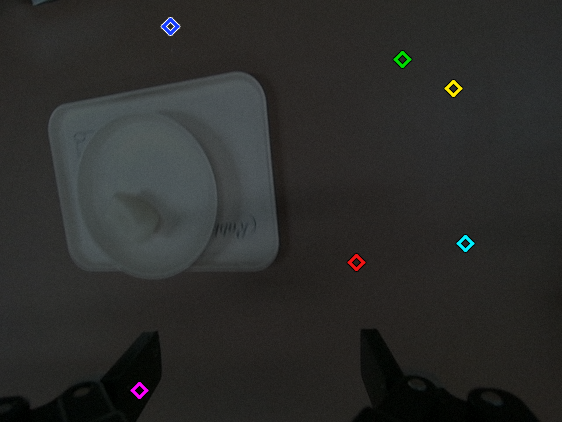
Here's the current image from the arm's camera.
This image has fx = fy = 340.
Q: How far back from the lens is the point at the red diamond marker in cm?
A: 37.3 centimeters
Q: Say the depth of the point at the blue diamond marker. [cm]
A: 39.2 centimeters
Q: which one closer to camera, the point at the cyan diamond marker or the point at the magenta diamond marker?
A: the point at the magenta diamond marker
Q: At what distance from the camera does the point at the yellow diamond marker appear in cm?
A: 32.2 centimeters
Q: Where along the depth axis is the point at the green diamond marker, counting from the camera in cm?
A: 33.0 centimeters
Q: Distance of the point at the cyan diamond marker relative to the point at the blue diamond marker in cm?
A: 40.3 centimeters
